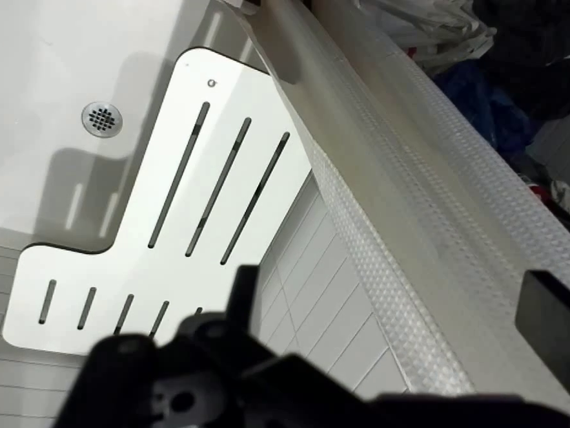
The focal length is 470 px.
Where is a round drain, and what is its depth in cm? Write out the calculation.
Location: (102, 119)
Edge pixels: (102, 102), (102, 138)
Size in the image = 138 - 102 = 36 px
Actual size ≈ 10.6 cm
Depth = focal length * actual size / size in the image = 470 * 10.6 / 36 = 138.4 cm
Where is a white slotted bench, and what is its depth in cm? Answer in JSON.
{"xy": [193, 194], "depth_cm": 104.9}
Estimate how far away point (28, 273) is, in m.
1.07
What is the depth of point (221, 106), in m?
0.94
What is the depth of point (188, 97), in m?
0.92
